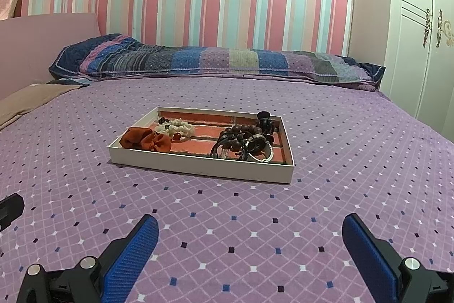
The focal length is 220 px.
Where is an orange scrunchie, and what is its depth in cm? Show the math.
Location: (136, 138)
Opposite edges: (144, 150), (147, 127)
Apparent size = sqrt((147 - 144)^2 + (150 - 127)^2) = 23 px
True size ≈ 3.8 cm
Distance from the camera = focal length * true size / apparent size = 220 * 3.8 / 23 = 36.3 cm
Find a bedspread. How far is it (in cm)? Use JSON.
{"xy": [251, 294], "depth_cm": 18.6}
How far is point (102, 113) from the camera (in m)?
0.61
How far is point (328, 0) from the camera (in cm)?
147.2
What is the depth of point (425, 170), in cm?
41.5
